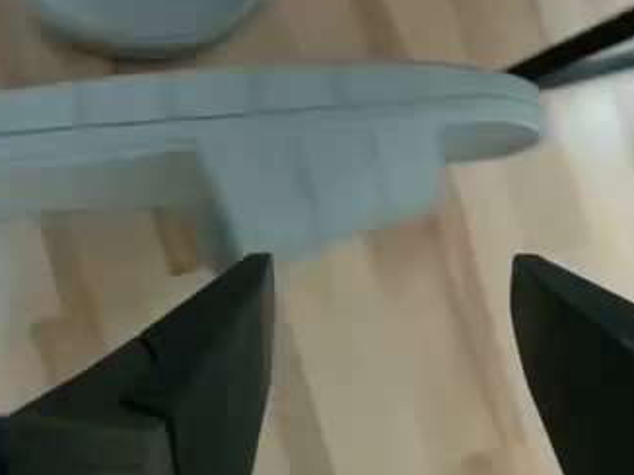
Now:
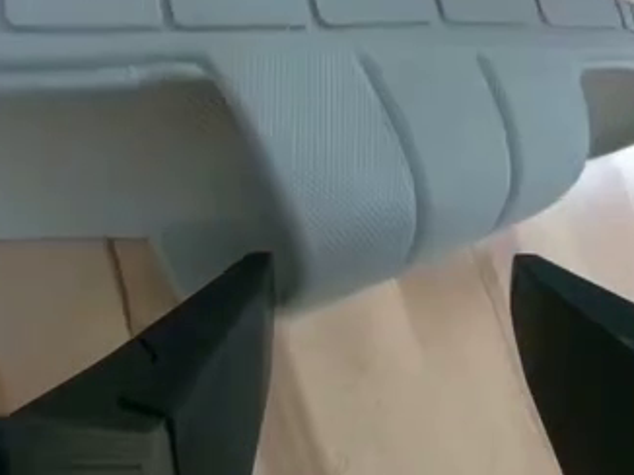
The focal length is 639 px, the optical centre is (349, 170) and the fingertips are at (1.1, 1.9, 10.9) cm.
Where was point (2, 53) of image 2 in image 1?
[81, 141]
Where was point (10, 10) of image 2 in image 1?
[86, 116]
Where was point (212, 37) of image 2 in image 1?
[197, 124]
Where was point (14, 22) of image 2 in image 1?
[87, 122]
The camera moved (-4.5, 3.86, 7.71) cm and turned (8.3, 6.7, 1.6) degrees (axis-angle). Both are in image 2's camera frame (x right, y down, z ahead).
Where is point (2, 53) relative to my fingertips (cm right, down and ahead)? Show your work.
In image 1: (81, 141)
Lens distortion: small
With the camera's turn undone = (81, 141) rotated by (-8.3, -6.7, -1.6) degrees = (-13, 244)
Parallax in y = 244 - 53 = 191 px
Pixels from centre = 244 - 170 = 74 px
Depth = (focal length * move down - pixels from centre * move ahead) / parallax = (639 * 3.86 - 74 * 7.71) / 191 = (2466.54 - 570.54) / 191 = 1896 / 191 = 9.9 cm
Right of the camera = (x - centre x) * depth / focal length = (2 - 349) * 9.9 / 639 = -5.4 cm
Down from the camera = (y - centre y) * depth / focal length = (53 - 170) * 9.9 / 639 = -1.8 cm
Offset = (right, down, depth) - fingertips = (-5.4, -1.8, 9.9) - (1.1, 1.9, 10.9) = (-6.5, -3.7, -1.0) cm
Is that point where the fingertips would close? no
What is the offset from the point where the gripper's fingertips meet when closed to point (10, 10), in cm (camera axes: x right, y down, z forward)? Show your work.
In image 1: (86, 116)
Lens distortion: small
With the camera's turn undone = (86, 116) rotated by (-8.3, -6.7, -1.6) degrees = (-6, 217)
Parallax in y = 217 - 10 = 207 px
Pixels from centre = 217 - 170 = 47 px
Depth = (focal length * move down - pixels from centre * move ahead) / parallax = (639 * 3.86 - 47 * 7.71) / 207 = (2466.54 - 362.37) / 207 = 2104.17 / 207 = 10.2 cm
Right of the camera = (x - centre x) * depth / focal length = (10 - 349) * 10.2 / 639 = -5.4 cm
Down from the camera = (y - centre y) * depth / focal length = (10 - 170) * 10.2 / 639 = -2.6 cm
Offset = (right, down, depth) - fingertips = (-5.4, -2.6, 10.2) - (1.1, 1.9, 10.9) = (-6.5, -4.5, -0.7) cm
Is that point where the fingertips would close? no
